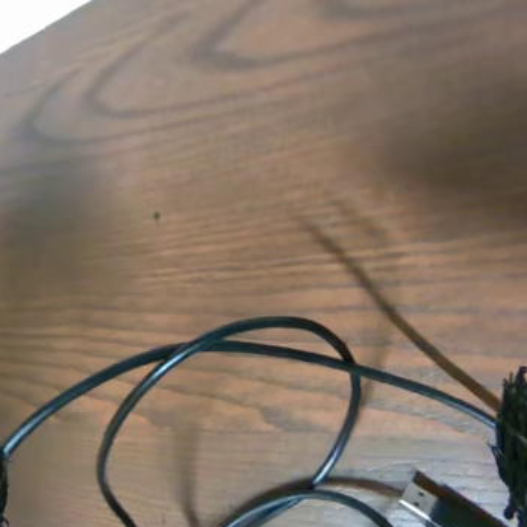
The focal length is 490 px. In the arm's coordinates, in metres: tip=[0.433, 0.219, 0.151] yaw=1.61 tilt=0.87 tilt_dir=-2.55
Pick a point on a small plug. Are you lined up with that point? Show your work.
Small plug: at (452, 508)
Going straight down, the gripper lands at: (418, 428)
Gap right in the image ≈ 0.011 m
Gap up in the image ≈ -0.032 m
Image right, in the arm's axes = (cos(yaw), sin(yaw)) = (cos(1.61), sin(1.61)) = (-0.039, 0.999)
Image up, in the arm's axes = (-sin(yaw), cos(yaw)) = (-0.999, -0.039)
Move = gap right × image right + gap up × image up = 0.011 × (-0.039, 0.999) + (-0.032) × (-0.999, -0.039) = (0.032, 0.012) m
Goal = tip + move = (0.433, 0.219) + (0.032, 0.012) = (0.465, 0.231) m
Distance to move = √(0.032² + 0.012²) = 0.034 m
Lined up (within 0.02 m)? 0.034 ≥ 0.02, so no
